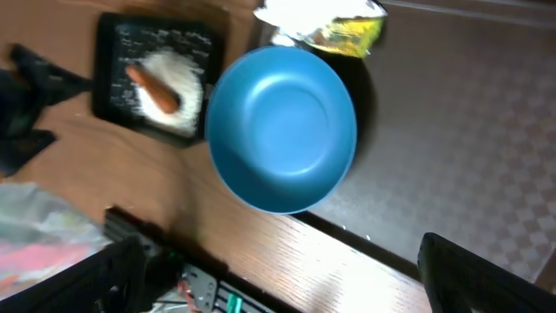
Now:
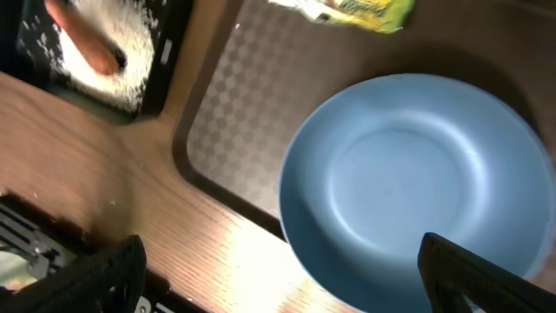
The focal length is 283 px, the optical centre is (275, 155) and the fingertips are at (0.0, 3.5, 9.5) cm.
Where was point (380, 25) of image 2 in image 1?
[358, 52]
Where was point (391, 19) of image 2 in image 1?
[364, 46]
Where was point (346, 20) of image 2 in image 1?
[332, 52]
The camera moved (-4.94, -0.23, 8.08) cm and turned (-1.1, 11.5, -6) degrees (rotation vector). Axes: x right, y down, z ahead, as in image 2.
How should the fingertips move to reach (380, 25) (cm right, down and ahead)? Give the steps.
Same point in image 1: (358, 52)
Lens distortion: small
Corrected for the turn = (358, 52) rotated by (1.1, -11.5, 6) degrees = (310, 56)
Shift in x = 310 − 380 = -70 px
Pixels from centre = 310 − 275 = 35 px
Depth = (focal length × move right − pixels from centre × move ahead) / shift = (283 × (-4.94) − 35 × 8.08) / (-70) = (-1398.02 − 282.8) / (-70) = -1680.82 / (-70) = 24.0 cm
Right of the camera = (x − centre x) × depth / focal length = (380 − 275) × 24.0 / 283 = 8.9 cm
Down from the camera = (y − centre y) × depth / focal length = (25 − 155) × 24.0 / 283 = -11.0 cm
Offset = (right, down, depth) − fingertips = (8.9, -11.0, 24.0) − (0.0, 3.5, 9.5) = (8.9, -14.5, 14.5) cm
Would the fingertips close on that exact spot? no
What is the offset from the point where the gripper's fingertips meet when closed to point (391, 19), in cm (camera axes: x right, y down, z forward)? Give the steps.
Same point in image 1: (364, 46)
Lens distortion: small
Corrected for the turn = (364, 46) rotated by (1.1, -11.5, 6) degrees = (316, 51)
Shift in x = 316 − 391 = -75 px
Pixels from centre = 316 − 275 = 41 px
Depth = (focal length × move right − pixels from centre × move ahead) / shift = (283 × (-4.94) − 41 × 8.08) / (-75) = (-1398.02 − 331.28) / (-75) = -1729.3 / (-75) = 23.1 cm
Right of the camera ≈ 9.6 cm
Down from the camera ≈ -11.2 cm
Offset = (right, down, depth) − fingertips = (9.6, -11.2, 23.1) − (0.0, 3.5, 9.5) = (9.6, -14.7, 13.6) cm
Would the fingertips close on that exact spot? no
